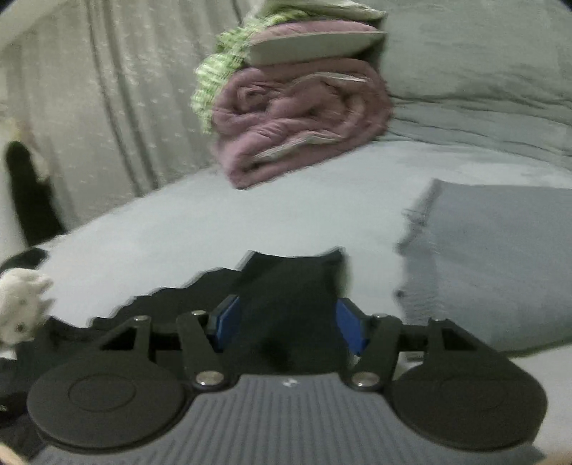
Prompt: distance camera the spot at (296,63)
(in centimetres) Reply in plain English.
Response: Relative to the camera, the spot at (296,63) sits at a depth of 59.0 cm.

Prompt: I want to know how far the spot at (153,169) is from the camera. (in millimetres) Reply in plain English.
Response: Seen from the camera, the spot at (153,169) lies at a depth of 1883 mm.

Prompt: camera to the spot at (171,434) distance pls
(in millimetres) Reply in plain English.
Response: From the lens, the spot at (171,434) is about 36 mm away.

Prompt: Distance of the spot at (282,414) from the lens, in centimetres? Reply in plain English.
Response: Along the camera's viewing axis, the spot at (282,414) is 4.5 cm out.

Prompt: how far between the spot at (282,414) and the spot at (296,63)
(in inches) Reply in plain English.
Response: The segment joining the spot at (282,414) and the spot at (296,63) has a length of 28.9 in.

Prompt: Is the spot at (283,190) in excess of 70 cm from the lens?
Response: No

